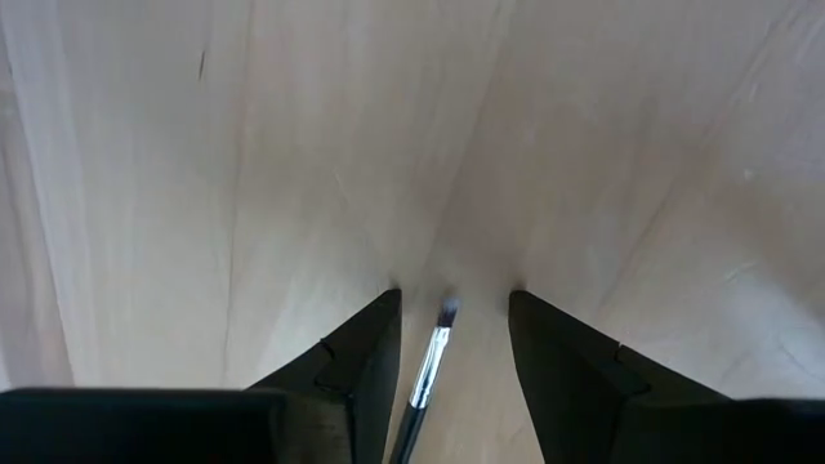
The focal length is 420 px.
How much higher or lower than the tool line is the paintbrush at (429, 364), as seen by the wrist camera? 0.7 inches down
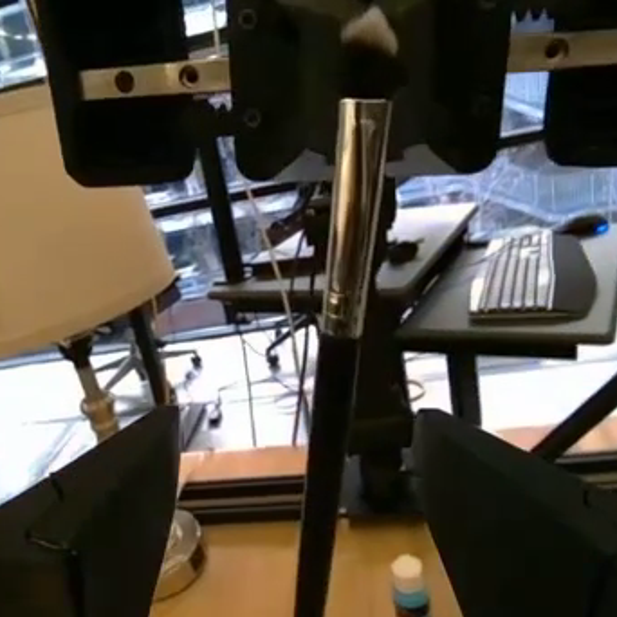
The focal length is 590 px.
How much higher or lower than the tool line is the metal ferrule at (356, 134), as seen by the wrist camera? 2.1 inches up
